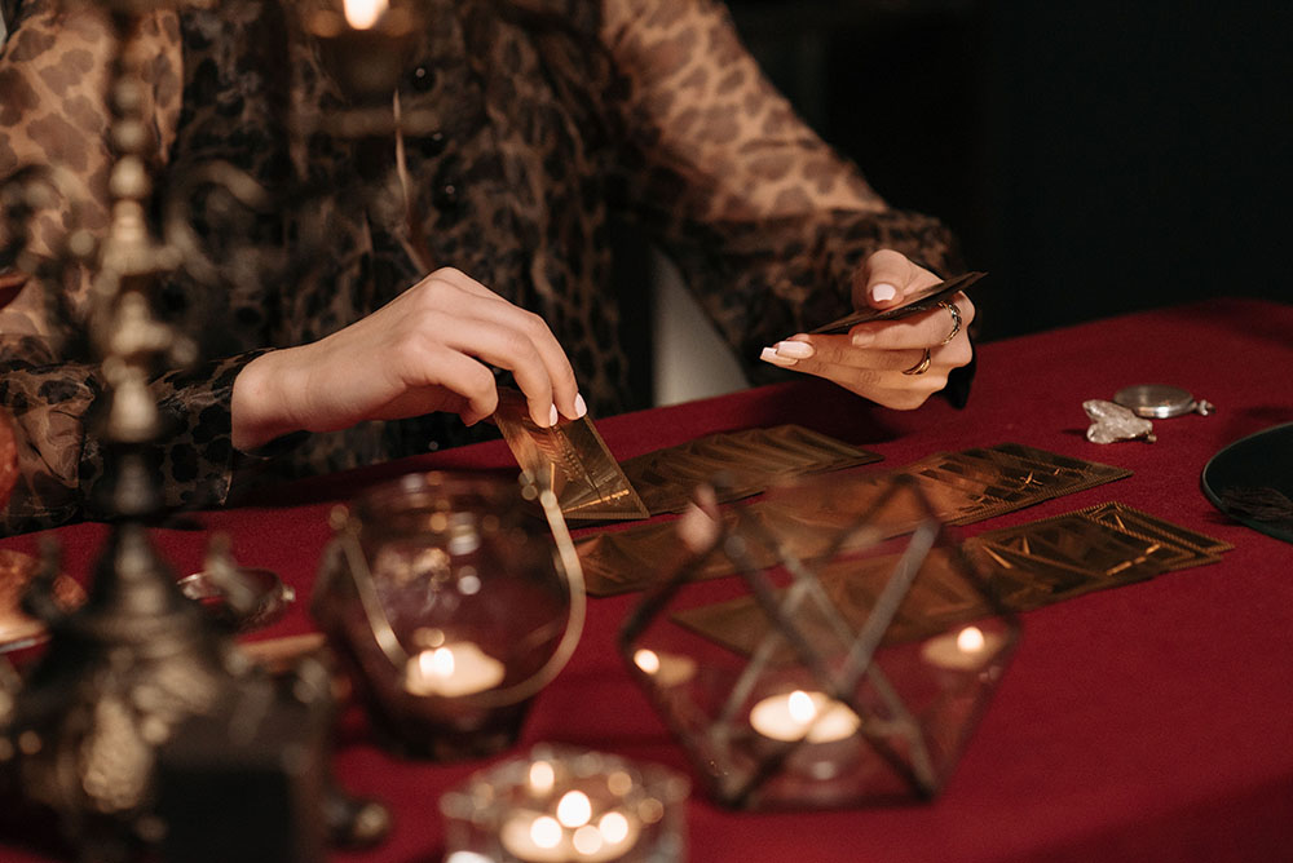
Input: Depth-wise, which is further back, point (1257,707) or the card held in hand at (907,306)?
Output: The card held in hand at (907,306).
Input: Please compare point (92,689) and point (460,109) and say which is nearer to the camera.
Output: Point (92,689).
Input: The geometric glass candle holder at (821,651) further away than point (210,465)? Yes or no?
Output: No.
